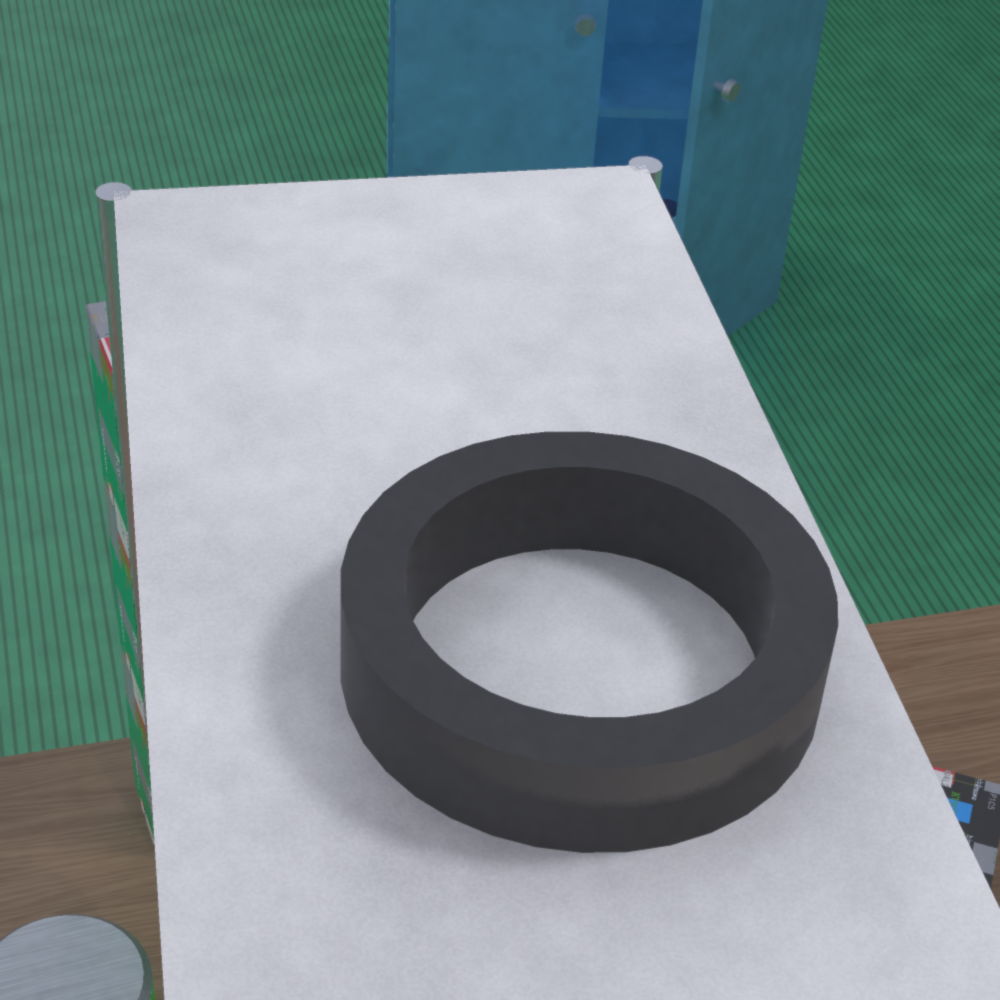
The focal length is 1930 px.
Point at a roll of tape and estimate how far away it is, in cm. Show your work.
Position in the image: (575, 758)
Endpoints: (341, 642), (834, 642)
Size in pixels = 834 - 341 = 493 px
Physical size ≈ 9.8 cm
Depth = focal length · physical size / size in pixels = 1930 · 9.8 / 493 = 38.4 cm
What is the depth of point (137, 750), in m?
1.00
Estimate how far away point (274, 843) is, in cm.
36.9
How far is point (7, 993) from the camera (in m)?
0.90
